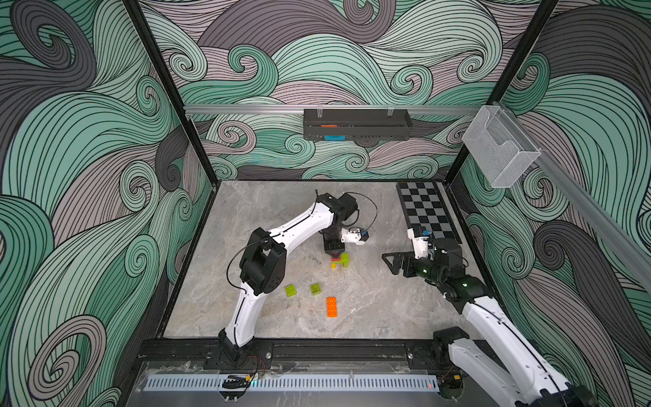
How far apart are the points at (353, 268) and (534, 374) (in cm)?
57.3
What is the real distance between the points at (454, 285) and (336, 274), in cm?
44.1
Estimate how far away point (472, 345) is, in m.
0.616
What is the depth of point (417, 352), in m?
0.741
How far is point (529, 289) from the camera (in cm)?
80.5
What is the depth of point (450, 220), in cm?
103.4
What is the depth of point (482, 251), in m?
1.030
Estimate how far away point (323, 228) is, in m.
0.650
